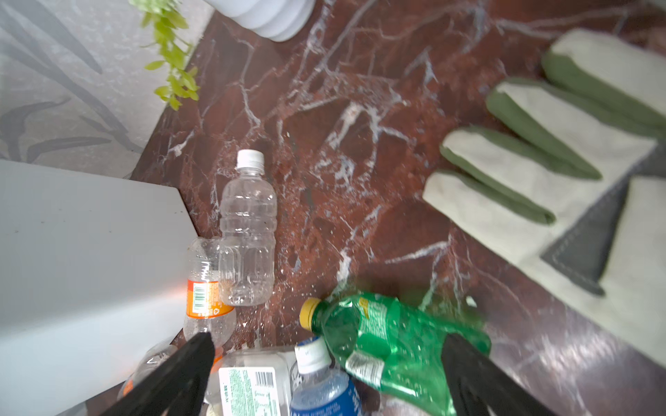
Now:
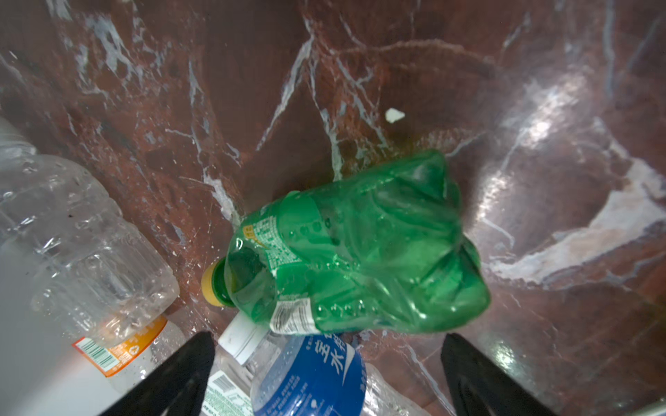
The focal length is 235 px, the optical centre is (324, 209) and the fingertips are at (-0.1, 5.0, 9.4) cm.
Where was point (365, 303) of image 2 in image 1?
[419, 386]
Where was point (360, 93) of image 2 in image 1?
[459, 280]
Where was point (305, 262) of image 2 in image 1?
[388, 341]
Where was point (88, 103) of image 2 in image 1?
[307, 176]
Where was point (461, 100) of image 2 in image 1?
[509, 320]
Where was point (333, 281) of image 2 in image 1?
[401, 362]
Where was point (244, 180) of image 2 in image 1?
[365, 269]
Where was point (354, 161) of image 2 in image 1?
[437, 306]
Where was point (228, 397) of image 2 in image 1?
[255, 391]
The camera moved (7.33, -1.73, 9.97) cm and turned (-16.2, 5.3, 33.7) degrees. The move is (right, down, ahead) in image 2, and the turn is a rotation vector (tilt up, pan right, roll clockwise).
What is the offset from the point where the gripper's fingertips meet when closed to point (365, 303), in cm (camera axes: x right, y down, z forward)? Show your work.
Match in image 1: (419, 386)
Lens distortion: small, but non-square pixels can throw off triangulation
Estimated depth ~ 9.2 cm
Right of the camera ~ 1.6 cm
Down from the camera ~ 3.4 cm
From the fingertips = (right, down, depth) - fingertips = (1.6, 3.4, 9.2) - (-0.1, 5.0, 9.4) = (1.7, -1.6, -0.2) cm
Between the fingers? maybe
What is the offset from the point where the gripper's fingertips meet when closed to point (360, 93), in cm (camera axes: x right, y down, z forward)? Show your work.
Match in image 1: (459, 280)
Lens distortion: small
Corrected for the turn = (459, 280) rotated by (16.2, -5.3, -33.7) degrees = (430, 138)
Parallax in x = 430 - 360 = 70 px
Pixels from centre = 430 - 324 = 106 px
Depth = (focal length * move right - pixels from centre * move ahead) / parallax = (235 * 7.33 - 106 * 9.97) / 70 = (1722.55 - 1056.82) / 70 = 665.73 / 70 = 9.5 cm
Right of the camera ~ 1.5 cm
Down from the camera ~ -4.4 cm
From the fingertips = (right, down, depth) - fingertips = (1.5, -4.4, 9.5) - (-0.1, 5.0, 9.4) = (1.6, -9.4, 0.1) cm
Between the fingers? no
